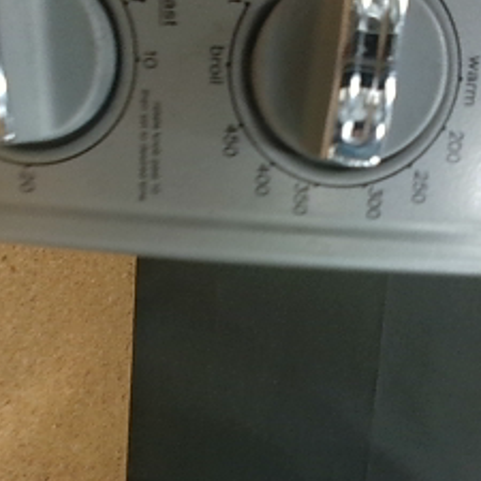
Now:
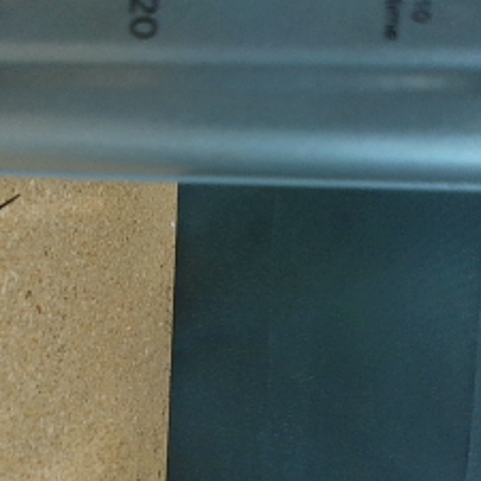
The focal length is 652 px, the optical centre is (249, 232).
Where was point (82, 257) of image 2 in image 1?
hidden
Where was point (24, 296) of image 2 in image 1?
[1, 259]
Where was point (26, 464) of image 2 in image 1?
[5, 387]
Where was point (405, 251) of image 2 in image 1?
hidden
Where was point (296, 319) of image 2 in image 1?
[239, 274]
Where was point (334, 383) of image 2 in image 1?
[269, 328]
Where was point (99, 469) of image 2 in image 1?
[67, 392]
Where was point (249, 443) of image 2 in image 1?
[198, 375]
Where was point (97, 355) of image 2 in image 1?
[64, 303]
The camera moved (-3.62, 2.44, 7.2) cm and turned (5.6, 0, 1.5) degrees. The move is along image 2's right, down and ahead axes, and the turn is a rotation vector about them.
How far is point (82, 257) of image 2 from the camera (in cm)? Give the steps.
Same point in image 1: hidden, so can't triangulate
Depth by eye ≈ 30.6 cm
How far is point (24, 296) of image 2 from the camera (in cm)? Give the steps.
Same point in image 1: (1, 259)
Lens distortion: small
With the camera's turn undone = (1, 259) rotated by (-5.6, 0, -1.5) degrees = (0, 330)
Disparity in y = 330 - 296 = 34 px
Pixels from centre = 330 - 232 = 98 px
Depth = (focal length · move down - pixels from centre · move ahead) / disparity = (652 · 2.44 - 98 · 7.2) / 34 = (1590.88 - 705.6) / 34 = 885.28 / 34 = 26.0 cm
